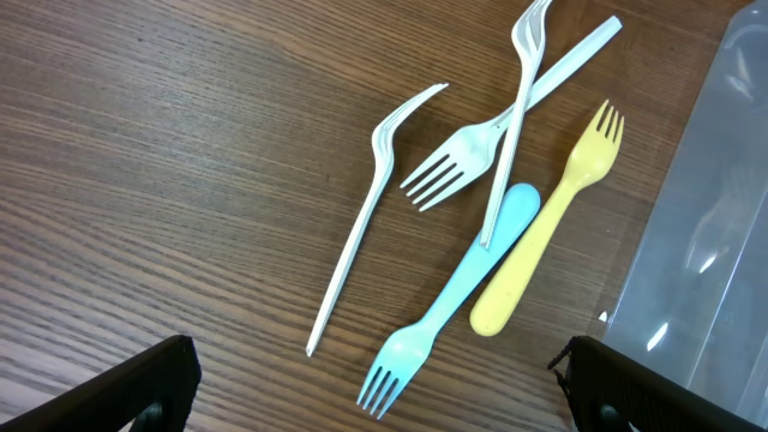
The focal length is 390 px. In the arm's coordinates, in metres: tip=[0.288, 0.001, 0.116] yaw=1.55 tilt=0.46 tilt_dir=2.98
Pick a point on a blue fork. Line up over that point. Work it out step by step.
Blue fork: pixel (450, 301)
Going straight down, the gripper lands at: (366, 274)
Offset right in the picture ≈ 0.048 m
Offset up in the picture ≈ -0.015 m
Picture right, in the arm's axes = (cos(yaw), sin(yaw)) = (cos(1.55), sin(1.55)) = (0.021, 1.000)
Picture up, in the arm's axes = (-sin(yaw), cos(yaw)) = (-1.000, 0.021)
Move = offset right × picture right + offset up × picture up = 0.048 × (0.021, 1.000) + (-0.015) × (-1.000, 0.021) = (0.016, 0.048) m
New position = tip + move = (0.288, 0.001) + (0.016, 0.048) = (0.304, 0.049) m
Distance to move = √(0.016² + 0.048²) = 0.051 m
Lined up before the move (within 0.02 m)? 0.051 ≥ 0.02, so no
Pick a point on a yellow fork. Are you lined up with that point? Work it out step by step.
Yellow fork: pixel (546, 222)
Going straight down, the gripper lands at: (366, 274)
Offset right in the picture ≈ 0.106 m
Offset up in the picture ≈ 0.030 m
Picture right, in the arm's axes = (cos(yaw), sin(yaw)) = (cos(1.55), sin(1.55)) = (0.021, 1.000)
Picture up, in the arm's axes = (-sin(yaw), cos(yaw)) = (-1.000, 0.021)
Move = offset right × picture right + offset up × picture up = 0.106 × (0.021, 1.000) + 0.030 × (-1.000, 0.021) = (-0.028, 0.107) m
New position = tip + move = (0.288, 0.001) + (-0.028, 0.107) = (0.260, 0.108) m
Distance to move = √((-0.028)² + 0.107²) = 0.111 m
Lined up (within 0.02 m)? 0.111 ≥ 0.02, so no
